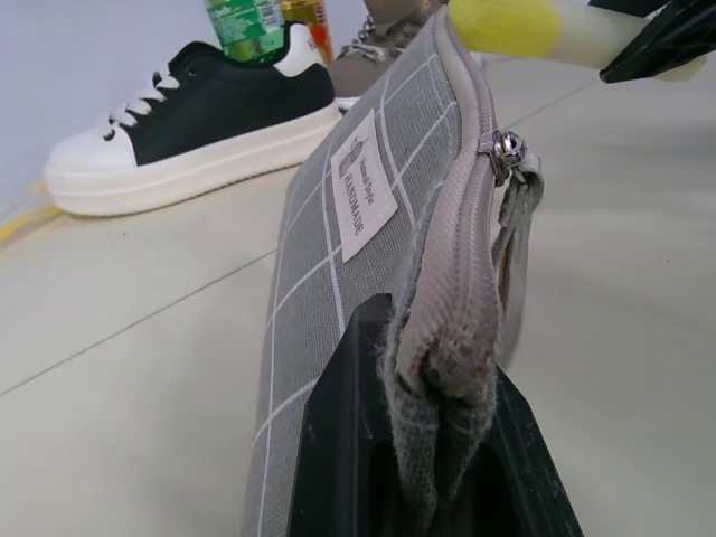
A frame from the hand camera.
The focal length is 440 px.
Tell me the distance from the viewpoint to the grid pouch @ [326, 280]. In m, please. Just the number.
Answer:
0.131
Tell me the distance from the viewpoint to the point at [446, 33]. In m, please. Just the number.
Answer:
0.138
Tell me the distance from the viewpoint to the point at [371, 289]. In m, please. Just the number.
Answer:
0.111
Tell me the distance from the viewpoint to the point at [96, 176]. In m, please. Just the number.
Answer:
0.349
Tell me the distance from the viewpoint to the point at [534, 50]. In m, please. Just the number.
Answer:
0.176
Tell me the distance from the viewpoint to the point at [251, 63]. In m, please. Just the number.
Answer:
0.359
